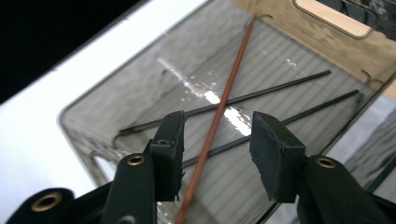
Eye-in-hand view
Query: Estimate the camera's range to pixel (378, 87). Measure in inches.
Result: Estimated at 8.0 inches.
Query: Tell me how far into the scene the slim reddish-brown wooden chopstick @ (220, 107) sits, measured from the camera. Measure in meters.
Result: Around 0.220 meters.
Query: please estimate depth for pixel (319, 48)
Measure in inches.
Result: Roughly 9.1 inches.
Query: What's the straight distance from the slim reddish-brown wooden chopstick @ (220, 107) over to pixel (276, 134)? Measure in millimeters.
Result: Estimated: 142 millimeters.
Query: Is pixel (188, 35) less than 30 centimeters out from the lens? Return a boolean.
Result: true
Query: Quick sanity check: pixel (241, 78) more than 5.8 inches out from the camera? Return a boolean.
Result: true
